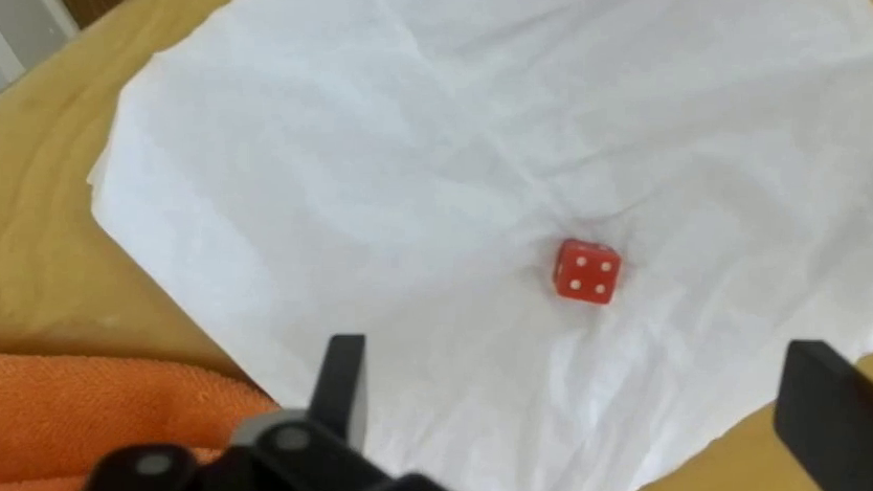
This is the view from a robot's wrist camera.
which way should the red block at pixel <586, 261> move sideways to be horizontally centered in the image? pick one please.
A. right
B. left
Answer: B
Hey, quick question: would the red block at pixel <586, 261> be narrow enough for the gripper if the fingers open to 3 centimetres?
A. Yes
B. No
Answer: A
